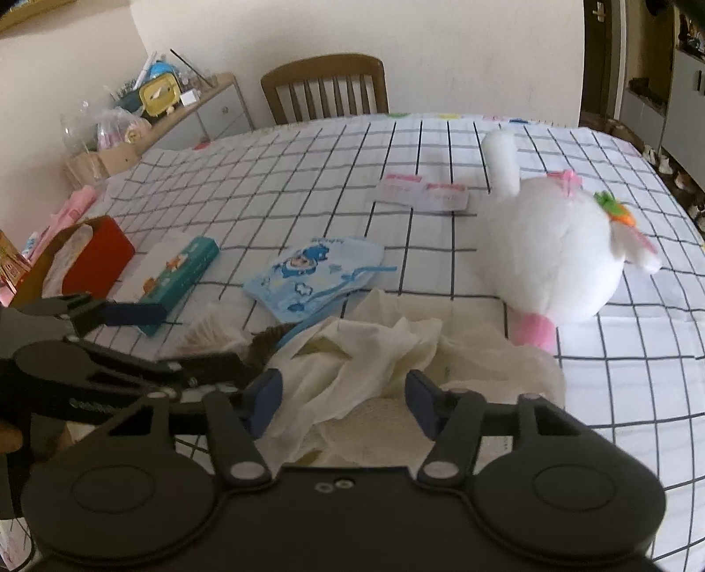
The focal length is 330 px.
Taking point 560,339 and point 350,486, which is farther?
point 560,339

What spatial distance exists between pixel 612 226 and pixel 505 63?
3.490ft

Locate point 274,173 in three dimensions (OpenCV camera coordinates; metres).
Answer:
(-0.092, -0.165, 0.396)

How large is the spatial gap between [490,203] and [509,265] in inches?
1.63

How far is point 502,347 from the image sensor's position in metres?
0.16

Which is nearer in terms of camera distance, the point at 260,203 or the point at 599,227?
the point at 599,227

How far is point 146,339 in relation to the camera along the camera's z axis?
10.20 inches

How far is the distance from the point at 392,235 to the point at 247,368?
166 millimetres

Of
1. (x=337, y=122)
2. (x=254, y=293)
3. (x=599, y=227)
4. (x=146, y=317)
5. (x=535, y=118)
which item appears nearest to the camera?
(x=599, y=227)

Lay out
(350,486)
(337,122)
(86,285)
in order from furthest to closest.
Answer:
(337,122)
(86,285)
(350,486)

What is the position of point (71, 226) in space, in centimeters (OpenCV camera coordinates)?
(-41.5, -11.1, 35.6)

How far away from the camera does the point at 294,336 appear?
0.20 meters

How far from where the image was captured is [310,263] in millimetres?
262

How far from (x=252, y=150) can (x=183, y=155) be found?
0.626ft

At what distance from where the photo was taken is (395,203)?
30.3 centimetres

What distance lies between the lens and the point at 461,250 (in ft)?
0.82

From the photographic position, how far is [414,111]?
1.01 m

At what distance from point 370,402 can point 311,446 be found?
0.116ft

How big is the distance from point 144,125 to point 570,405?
42.38 inches

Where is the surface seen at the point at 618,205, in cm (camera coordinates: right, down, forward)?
(15.7, -5.5, 13.4)

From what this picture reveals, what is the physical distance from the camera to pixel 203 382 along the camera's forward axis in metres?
0.15

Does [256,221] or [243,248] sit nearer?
[243,248]

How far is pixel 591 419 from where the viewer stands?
0.15 meters
